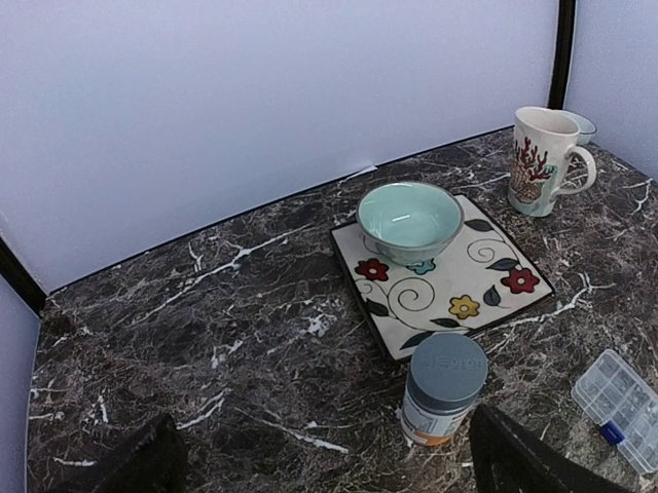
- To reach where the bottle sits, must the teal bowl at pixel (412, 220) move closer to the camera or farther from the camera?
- Closer.
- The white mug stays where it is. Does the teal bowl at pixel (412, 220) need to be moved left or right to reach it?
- Right.
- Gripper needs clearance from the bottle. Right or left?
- Left.
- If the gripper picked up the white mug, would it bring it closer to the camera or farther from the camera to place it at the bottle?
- Closer.
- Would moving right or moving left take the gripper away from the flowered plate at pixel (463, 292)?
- Left.
